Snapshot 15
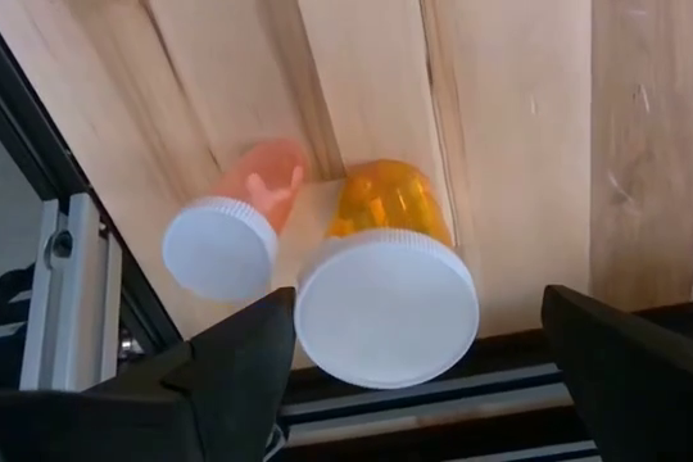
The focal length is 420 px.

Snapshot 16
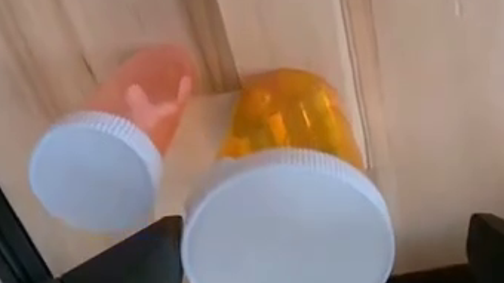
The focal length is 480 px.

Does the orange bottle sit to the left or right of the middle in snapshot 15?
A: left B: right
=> A
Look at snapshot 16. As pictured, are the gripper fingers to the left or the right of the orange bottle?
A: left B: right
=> B
